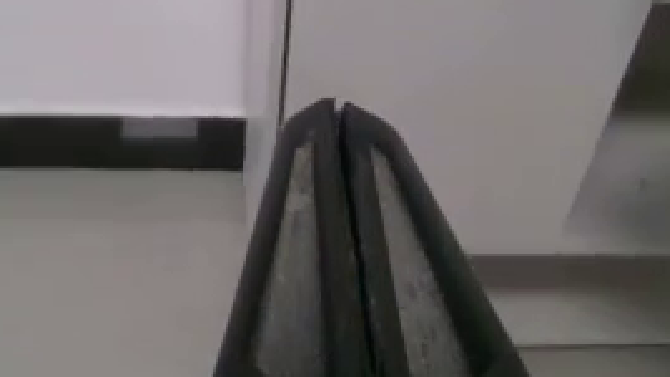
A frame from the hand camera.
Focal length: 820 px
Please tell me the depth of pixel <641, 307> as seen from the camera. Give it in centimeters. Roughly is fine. about 91cm
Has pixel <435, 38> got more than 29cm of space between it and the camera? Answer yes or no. yes
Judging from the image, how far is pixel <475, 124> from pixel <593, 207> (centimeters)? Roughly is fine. about 23cm
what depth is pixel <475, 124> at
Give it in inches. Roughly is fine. about 26in
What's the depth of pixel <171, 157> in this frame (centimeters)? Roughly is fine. about 97cm
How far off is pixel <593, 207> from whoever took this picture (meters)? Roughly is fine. about 0.83m
